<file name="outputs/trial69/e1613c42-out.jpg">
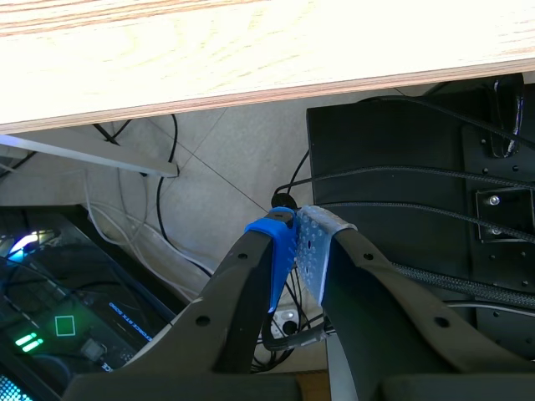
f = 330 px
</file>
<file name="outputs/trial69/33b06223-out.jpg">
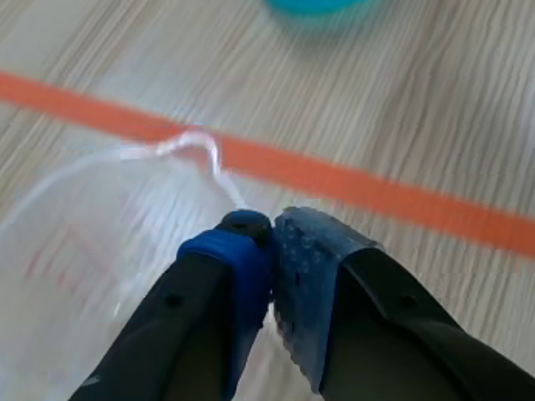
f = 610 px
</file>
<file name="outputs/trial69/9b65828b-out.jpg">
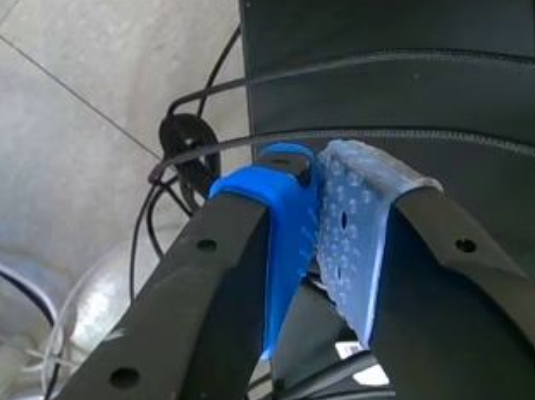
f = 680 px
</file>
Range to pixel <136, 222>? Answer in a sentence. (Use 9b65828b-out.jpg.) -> Pixel <136, 222> sits 83 centimeters from the camera.
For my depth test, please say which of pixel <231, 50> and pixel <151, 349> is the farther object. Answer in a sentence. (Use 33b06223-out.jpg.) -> Ranking pixel <231, 50> and pixel <151, 349> by depth, the farther comes out as pixel <231, 50>.
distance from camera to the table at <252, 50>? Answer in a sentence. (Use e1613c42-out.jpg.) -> Measured from the camera, the table at <252, 50> is 13 centimeters away.
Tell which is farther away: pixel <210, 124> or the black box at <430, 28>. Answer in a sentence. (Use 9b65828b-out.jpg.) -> Between pixel <210, 124> and the black box at <430, 28>, the object deeper in the scene is pixel <210, 124>.
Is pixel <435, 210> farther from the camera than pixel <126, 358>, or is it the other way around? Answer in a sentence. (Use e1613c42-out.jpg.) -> Of pixel <435, 210> and pixel <126, 358>, the more remote from the camera is pixel <126, 358>.
